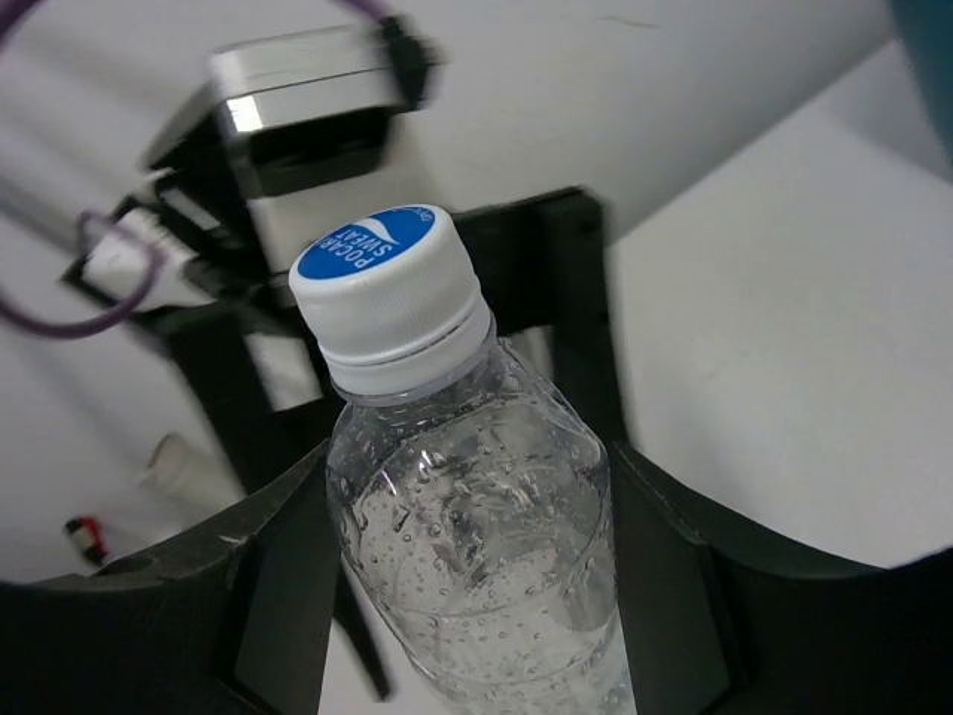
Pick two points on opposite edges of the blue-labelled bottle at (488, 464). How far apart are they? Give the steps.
True span ≈ 6.1 cm
Opposite edges: (328, 492), (601, 445)
Span in pixels = √((601 - 328)² + (492 - 445)²) = 277 px
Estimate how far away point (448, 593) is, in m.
0.119
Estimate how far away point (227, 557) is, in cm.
7.7
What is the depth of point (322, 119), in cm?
14.3
